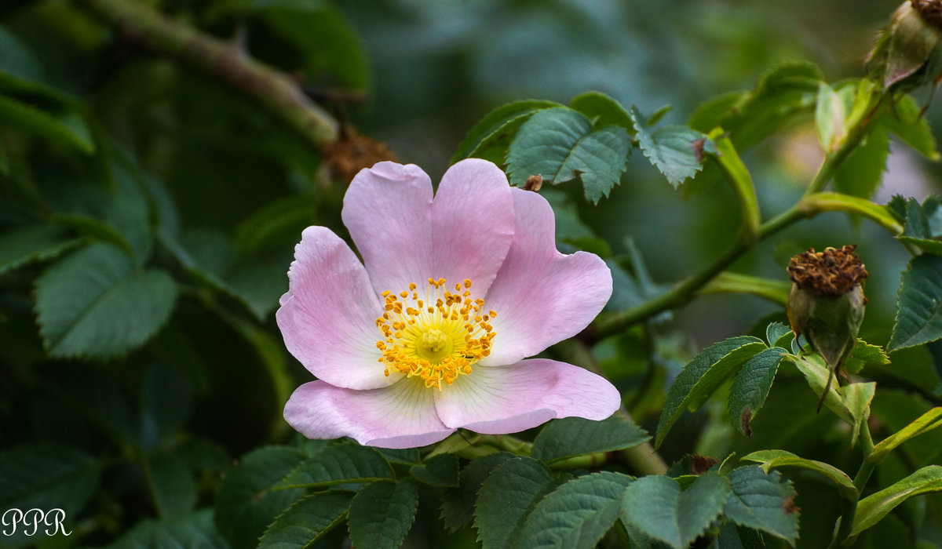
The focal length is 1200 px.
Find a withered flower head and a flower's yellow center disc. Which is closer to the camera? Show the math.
Withered flower head: pixel (828, 270), depth ≈ 16.0 cm
Flower's yellow center disc: pixel (434, 332), depth ≈ 20.2 cm
Depths: 16.0 < 20.2
Answer: withered flower head
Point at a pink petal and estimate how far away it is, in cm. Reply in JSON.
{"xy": [523, 397], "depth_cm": 18.4}
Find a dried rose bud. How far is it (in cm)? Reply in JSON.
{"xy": [827, 303], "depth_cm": 15.9}
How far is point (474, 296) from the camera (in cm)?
19.7
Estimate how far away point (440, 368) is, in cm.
19.6
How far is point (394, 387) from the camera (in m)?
0.194
